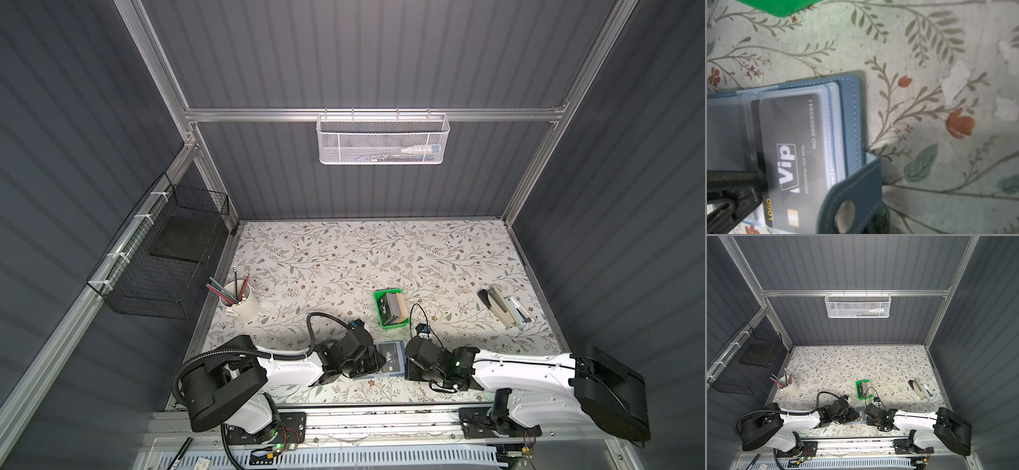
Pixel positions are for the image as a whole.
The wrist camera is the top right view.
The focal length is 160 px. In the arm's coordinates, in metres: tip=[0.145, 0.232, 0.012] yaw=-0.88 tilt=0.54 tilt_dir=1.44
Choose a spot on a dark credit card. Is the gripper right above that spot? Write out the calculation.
Dark credit card: pixel (792, 150)
Spot straight below the gripper: (866, 218)
Gap right in the picture ≈ -0.045 m
Gap up in the picture ≈ 0.040 m
Picture right, in the arm's axes = (cos(yaw), sin(yaw)) = (cos(-0.88), sin(-0.88)) = (0.637, -0.771)
Picture up, in the arm's axes = (-sin(yaw), cos(yaw)) = (0.771, 0.637)
Move = gap right × picture right + gap up × picture up = -0.045 × (0.637, -0.771) + 0.040 × (0.771, 0.637) = (0.002, 0.060) m
New position = tip + move = (0.145, 0.232) + (0.002, 0.060) = (0.147, 0.292) m
Length of the move = √(0.002² + 0.060²) = 0.060 m
Lined up (within 0.02 m)? 0.060 ≥ 0.02, so no
